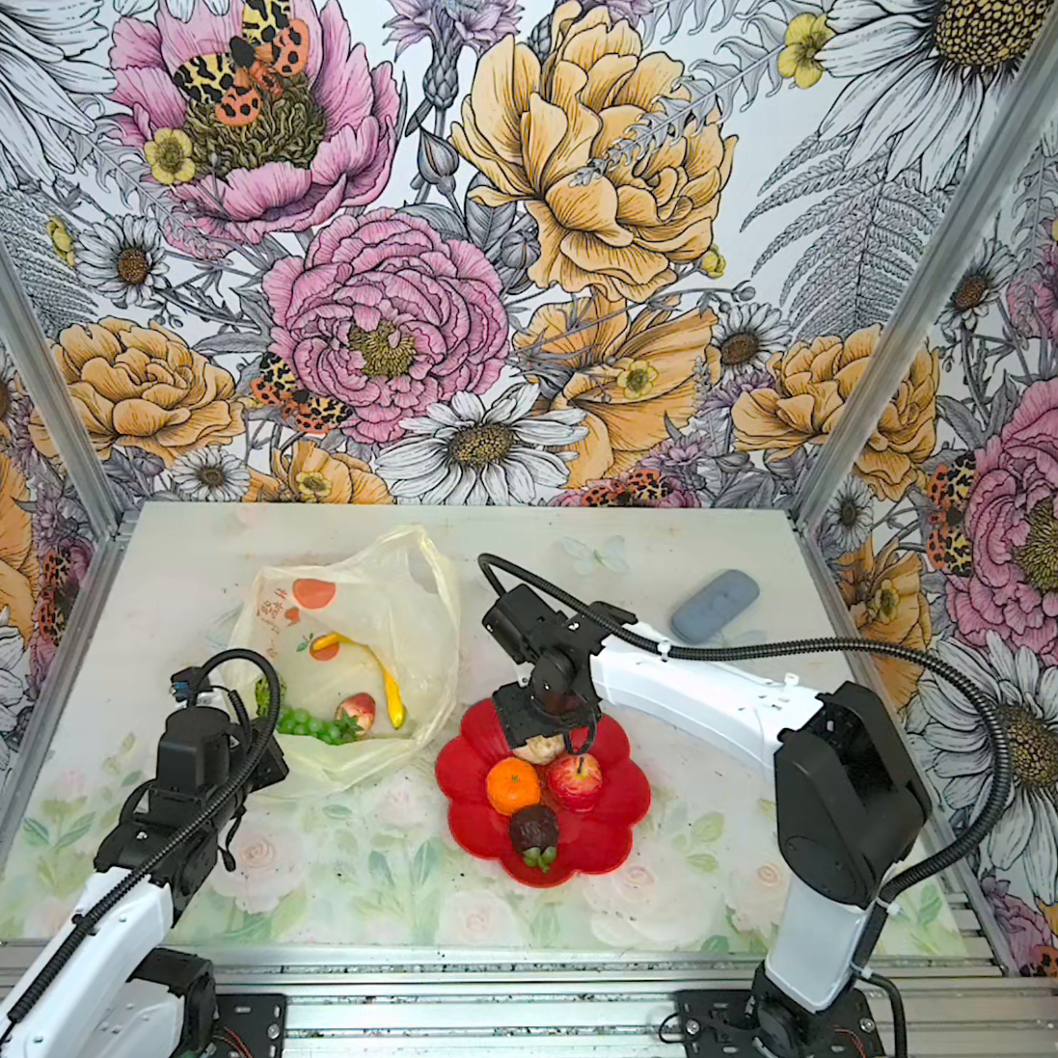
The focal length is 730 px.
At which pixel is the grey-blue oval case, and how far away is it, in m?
(702, 614), 1.069 m
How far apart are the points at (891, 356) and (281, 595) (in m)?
0.911
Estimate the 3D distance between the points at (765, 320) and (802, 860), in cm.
77.0
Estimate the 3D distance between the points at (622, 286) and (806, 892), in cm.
75.5
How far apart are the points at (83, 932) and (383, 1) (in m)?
0.893
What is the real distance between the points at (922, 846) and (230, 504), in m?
1.109
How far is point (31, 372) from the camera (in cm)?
102.1
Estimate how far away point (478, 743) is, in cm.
95.1
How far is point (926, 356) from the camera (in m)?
0.985
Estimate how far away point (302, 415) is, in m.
1.130
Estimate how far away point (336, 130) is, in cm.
83.7
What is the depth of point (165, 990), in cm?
64.0
